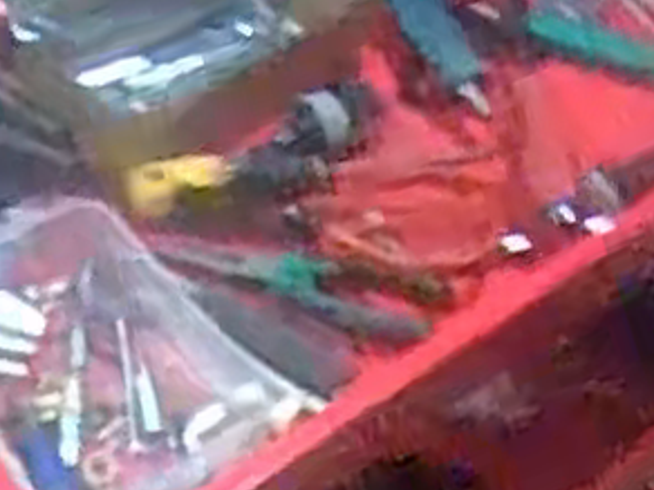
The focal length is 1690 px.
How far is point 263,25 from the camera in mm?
1021

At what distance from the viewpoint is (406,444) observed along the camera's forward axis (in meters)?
1.081

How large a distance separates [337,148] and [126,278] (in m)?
0.147

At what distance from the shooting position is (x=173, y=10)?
1.013 metres

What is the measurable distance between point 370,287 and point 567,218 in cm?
11.7

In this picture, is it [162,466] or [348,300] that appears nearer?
[162,466]

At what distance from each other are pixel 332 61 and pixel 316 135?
0.152ft

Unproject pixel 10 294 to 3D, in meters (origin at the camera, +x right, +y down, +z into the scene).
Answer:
(-0.155, 0.024, 0.846)

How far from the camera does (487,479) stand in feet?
3.582

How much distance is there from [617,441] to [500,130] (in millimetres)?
228

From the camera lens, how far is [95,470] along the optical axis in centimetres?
81.3

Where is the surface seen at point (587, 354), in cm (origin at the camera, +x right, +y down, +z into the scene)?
(16.6, 7.0, 107.0)

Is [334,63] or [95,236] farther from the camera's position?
[334,63]

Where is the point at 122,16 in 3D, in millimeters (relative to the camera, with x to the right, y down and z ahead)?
(-121, -136, 1005)

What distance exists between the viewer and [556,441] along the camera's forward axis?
1.087 m

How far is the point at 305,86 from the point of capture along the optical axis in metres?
0.953

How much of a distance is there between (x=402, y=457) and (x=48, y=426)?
1.018ft

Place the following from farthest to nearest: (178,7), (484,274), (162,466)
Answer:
(178,7), (484,274), (162,466)

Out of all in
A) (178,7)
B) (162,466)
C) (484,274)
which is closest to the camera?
(162,466)

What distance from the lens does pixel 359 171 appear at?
0.959 m

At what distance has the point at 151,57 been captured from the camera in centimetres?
101.1

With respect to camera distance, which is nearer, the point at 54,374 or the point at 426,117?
the point at 54,374

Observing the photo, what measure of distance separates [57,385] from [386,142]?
240 mm
